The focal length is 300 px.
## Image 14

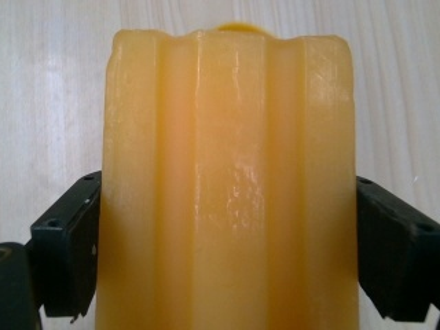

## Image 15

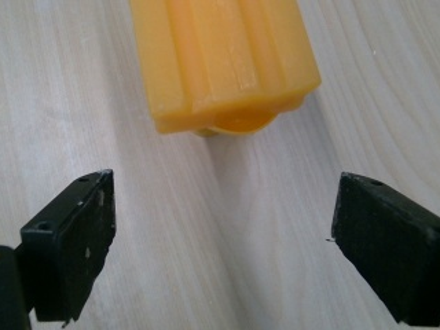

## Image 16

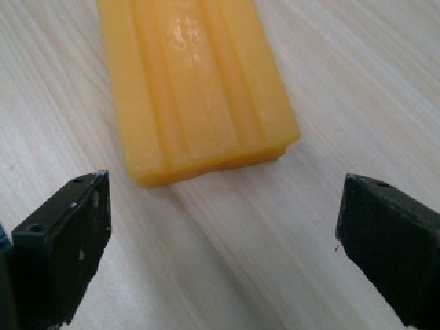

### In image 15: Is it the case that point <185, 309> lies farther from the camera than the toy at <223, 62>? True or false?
True.

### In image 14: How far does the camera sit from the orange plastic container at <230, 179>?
About 7.6 cm from the camera.

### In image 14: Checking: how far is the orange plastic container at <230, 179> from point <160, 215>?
That's roughly 2.0 cm.

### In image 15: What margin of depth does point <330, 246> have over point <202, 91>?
8.1 cm more distance.

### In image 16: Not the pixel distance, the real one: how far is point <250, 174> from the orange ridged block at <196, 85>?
approx 5.2 cm

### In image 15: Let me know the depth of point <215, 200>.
About 19.7 cm from the camera.

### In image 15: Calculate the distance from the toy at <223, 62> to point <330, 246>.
approx 14.1 cm

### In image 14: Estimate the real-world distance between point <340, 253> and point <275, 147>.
Somewhere around 3.2 cm.

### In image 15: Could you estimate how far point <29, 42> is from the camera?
Roughly 20.5 cm from the viewpoint.

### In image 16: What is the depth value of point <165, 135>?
Its depth is about 12.2 cm.

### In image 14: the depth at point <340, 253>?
Close to 8.0 cm.

